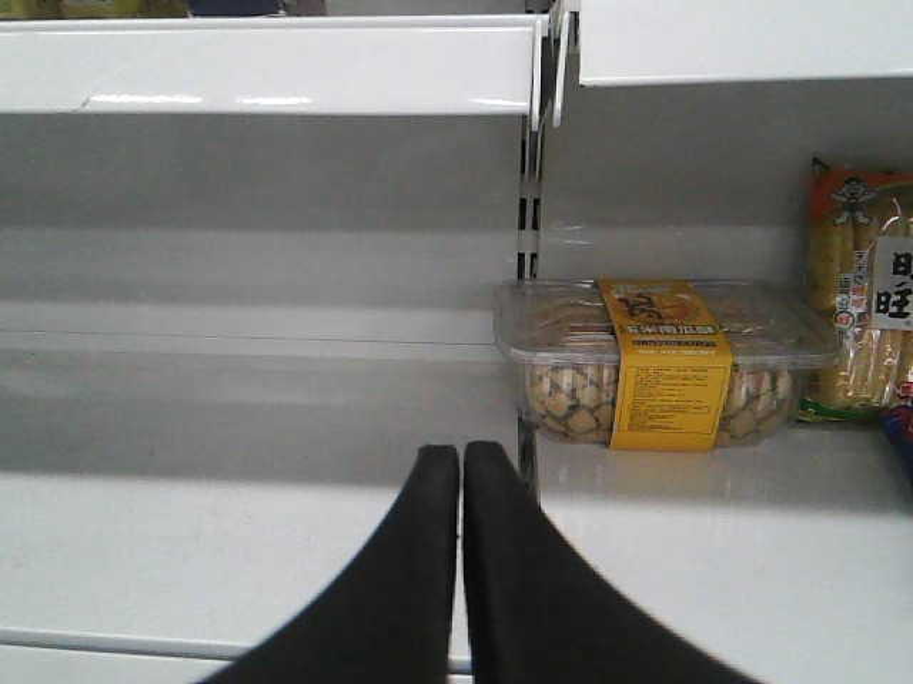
Question: Would pushing the striped packet at (863, 291) toward the yellow label at (662, 364) send it rightward in this image?
Answer: no

Question: Would the NumPy slice img[:, img.shape[1] // 2:] include the striped packet at (863, 291)?
Answer: yes

